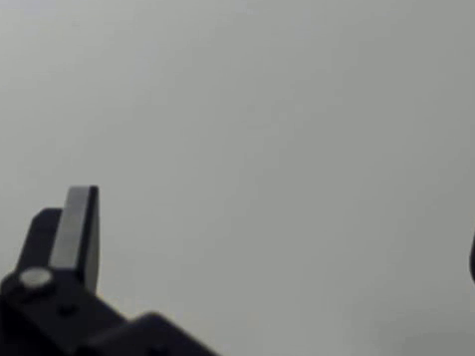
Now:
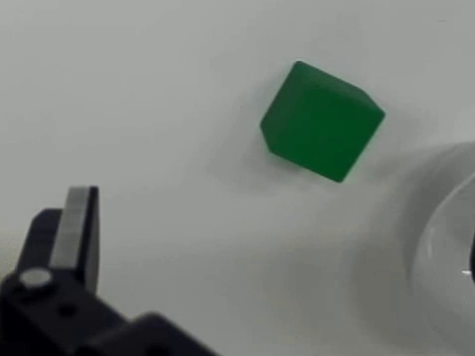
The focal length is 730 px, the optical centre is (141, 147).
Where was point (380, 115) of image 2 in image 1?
out of view
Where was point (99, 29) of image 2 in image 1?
[358, 20]
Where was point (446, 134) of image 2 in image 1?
out of view
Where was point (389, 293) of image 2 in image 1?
out of view
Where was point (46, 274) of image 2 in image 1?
on the gripper
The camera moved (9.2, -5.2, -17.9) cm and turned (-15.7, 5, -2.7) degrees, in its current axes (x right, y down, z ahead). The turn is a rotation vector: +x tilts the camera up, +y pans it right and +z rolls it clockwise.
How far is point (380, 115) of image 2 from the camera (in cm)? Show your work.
Same point in image 1: out of view, so can't triangulate
Depth ≈ 41.3 cm
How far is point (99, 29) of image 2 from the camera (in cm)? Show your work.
Same point in image 1: (358, 20)
Lens distortion: small
Without the rotation = (358, 20) rotated by (15.7, -5, 2.7) degrees = (317, -186)
Shift in x = 317 − 99 = 218 px
Pixels from centre = 317 − 141 = 176 px
Depth = (focal length × move right − pixels from centre × move ahead) ÷ shift = (730 × 9.2 − 176 × (-17.9)) ÷ 218 = (6716 − (-3150.4)) ÷ 218 = 9866.4 ÷ 218 = 45.3 cm
